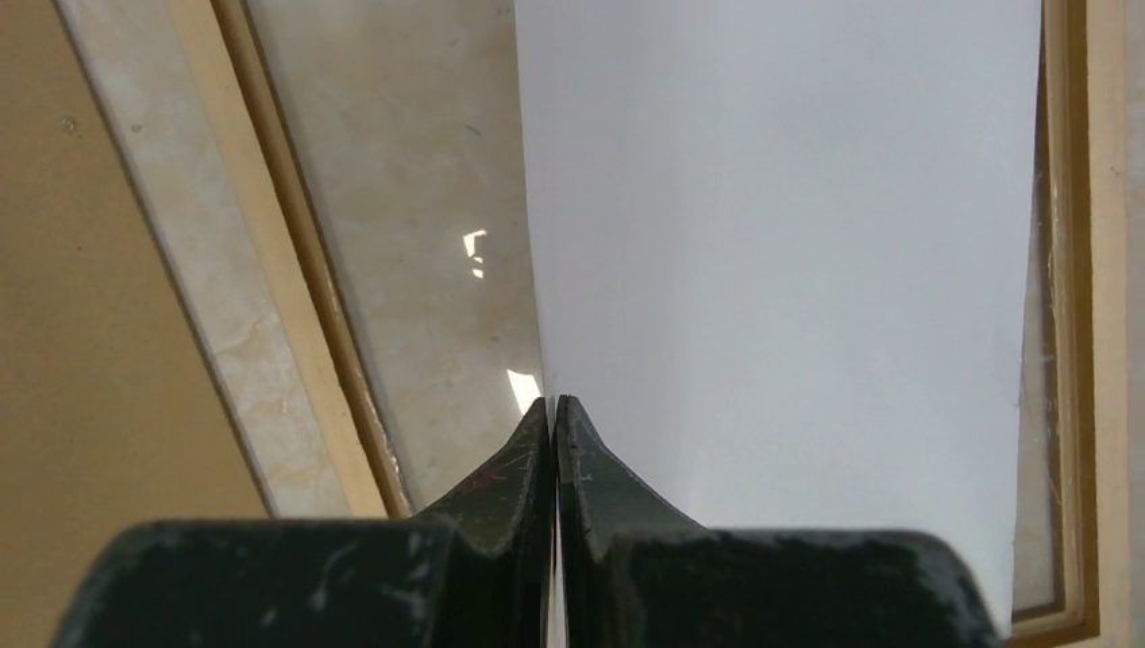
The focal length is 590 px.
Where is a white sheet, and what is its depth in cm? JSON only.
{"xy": [781, 145], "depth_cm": 23.2}
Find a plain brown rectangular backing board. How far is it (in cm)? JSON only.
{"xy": [120, 455], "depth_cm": 25.1}
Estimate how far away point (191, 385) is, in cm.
24.6
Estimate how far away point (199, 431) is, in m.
0.250
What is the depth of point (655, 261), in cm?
23.8
